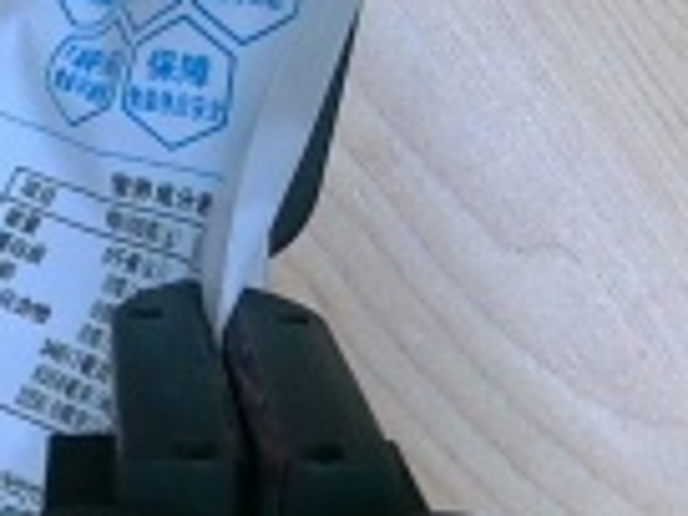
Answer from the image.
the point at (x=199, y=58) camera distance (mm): 120
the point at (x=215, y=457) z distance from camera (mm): 81
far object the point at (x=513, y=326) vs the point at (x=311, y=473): point at (x=513, y=326)
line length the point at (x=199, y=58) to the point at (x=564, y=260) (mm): 173
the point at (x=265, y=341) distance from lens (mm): 102
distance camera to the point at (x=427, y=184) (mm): 271
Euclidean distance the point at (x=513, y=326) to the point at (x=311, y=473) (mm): 199
